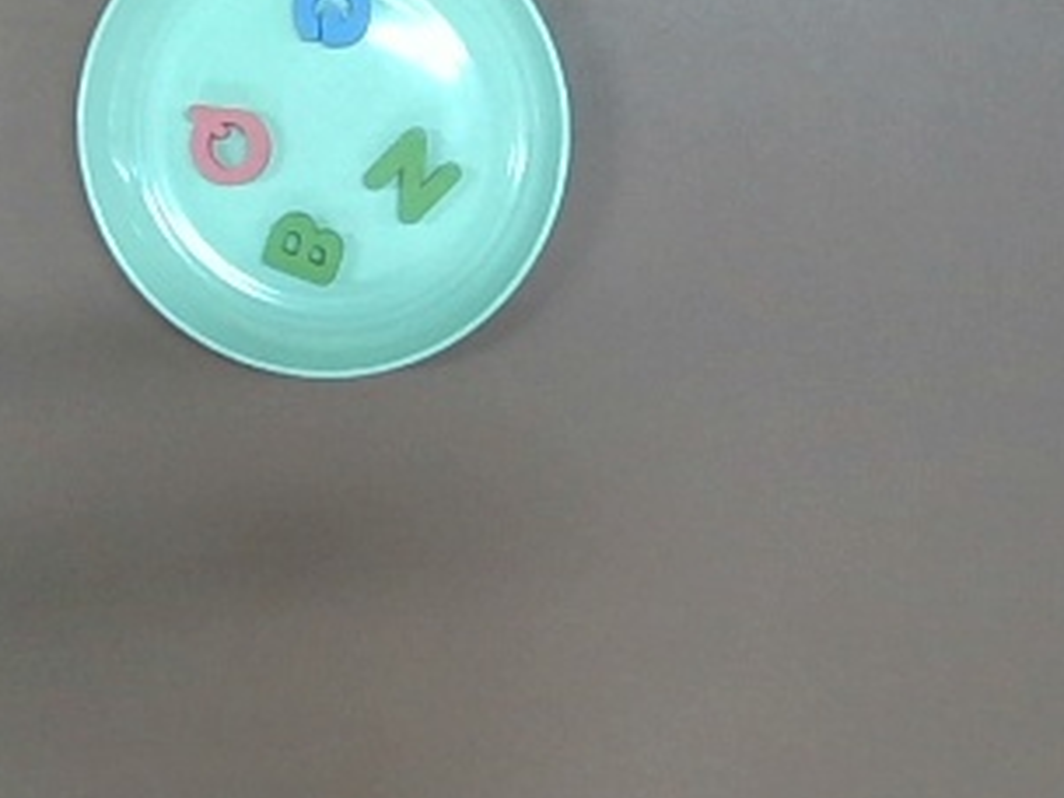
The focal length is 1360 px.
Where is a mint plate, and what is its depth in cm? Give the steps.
Position in the image: (148, 211)
Edges: (78, 131), (568, 131)
Size in the image = 568 - 78 = 490 px
Actual size ≈ 19.8 cm
Distance from the camera = focal length * actual size / size in the image = 1360 * 19.8 / 490 = 55.0 cm
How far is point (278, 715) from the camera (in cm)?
61.6
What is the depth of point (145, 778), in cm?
62.2
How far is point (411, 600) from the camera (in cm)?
60.6
